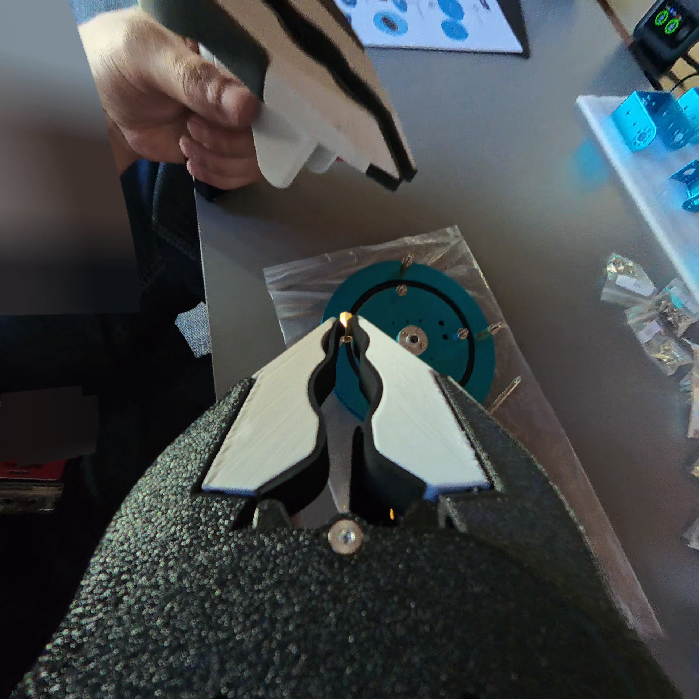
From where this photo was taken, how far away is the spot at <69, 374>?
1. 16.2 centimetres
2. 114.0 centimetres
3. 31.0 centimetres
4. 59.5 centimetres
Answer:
3
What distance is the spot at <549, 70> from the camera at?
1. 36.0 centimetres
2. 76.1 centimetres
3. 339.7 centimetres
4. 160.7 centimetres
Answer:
1
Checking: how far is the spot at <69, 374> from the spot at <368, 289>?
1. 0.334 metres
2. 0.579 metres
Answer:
1
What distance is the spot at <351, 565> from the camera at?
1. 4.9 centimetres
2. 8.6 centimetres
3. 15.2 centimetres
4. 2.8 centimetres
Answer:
1
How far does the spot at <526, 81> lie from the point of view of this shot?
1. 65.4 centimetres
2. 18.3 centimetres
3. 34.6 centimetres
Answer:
3
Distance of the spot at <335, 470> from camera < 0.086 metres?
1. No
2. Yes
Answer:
1
